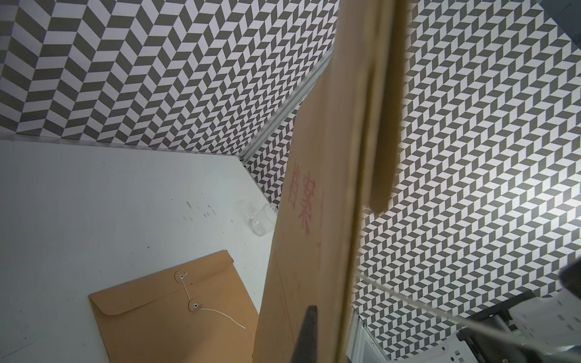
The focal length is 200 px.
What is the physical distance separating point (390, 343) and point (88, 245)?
880 mm

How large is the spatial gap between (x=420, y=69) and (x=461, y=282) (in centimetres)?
62.3

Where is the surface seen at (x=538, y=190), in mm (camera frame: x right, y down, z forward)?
(624, -8, 542)

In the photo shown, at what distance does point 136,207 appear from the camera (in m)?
0.406

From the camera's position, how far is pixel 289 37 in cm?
51.4

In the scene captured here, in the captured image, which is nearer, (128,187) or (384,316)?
(128,187)

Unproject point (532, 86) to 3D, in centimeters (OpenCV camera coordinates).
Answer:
(58.8, -26.0, 52.4)

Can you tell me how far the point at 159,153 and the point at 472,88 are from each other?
853 millimetres

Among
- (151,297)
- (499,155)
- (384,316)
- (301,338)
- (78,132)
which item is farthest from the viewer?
(384,316)

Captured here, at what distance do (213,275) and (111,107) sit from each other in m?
0.367

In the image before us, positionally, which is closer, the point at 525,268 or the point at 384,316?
the point at 525,268

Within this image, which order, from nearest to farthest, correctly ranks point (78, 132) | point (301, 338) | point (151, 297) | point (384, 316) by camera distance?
point (301, 338) → point (151, 297) → point (78, 132) → point (384, 316)

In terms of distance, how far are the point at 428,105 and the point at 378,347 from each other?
79.5 cm

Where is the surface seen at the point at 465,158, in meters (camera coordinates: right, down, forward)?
(0.464, -0.095, 0.588)

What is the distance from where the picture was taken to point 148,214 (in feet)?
1.366

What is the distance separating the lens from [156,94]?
423mm

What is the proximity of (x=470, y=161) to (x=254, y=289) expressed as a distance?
67.4 centimetres

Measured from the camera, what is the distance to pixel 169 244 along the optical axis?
0.410 meters

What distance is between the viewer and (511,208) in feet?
1.860

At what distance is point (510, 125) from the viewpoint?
21.55 inches

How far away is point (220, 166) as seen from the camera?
0.673m

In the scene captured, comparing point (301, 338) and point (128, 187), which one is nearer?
point (301, 338)

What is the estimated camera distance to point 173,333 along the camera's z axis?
318mm
